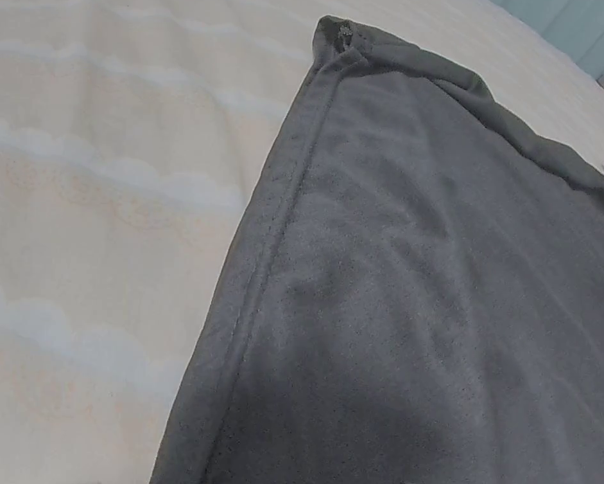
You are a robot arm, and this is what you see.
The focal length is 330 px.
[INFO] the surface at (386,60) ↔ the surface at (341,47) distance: 3.5 centimeters
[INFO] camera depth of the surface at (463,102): 26.0 centimeters
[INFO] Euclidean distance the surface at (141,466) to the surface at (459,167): 23.1 centimeters
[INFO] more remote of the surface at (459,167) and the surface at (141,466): the surface at (459,167)
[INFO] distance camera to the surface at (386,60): 24.7 centimeters
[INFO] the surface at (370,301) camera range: 13.3 centimeters
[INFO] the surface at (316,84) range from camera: 20.8 centimeters
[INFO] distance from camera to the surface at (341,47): 23.6 centimeters
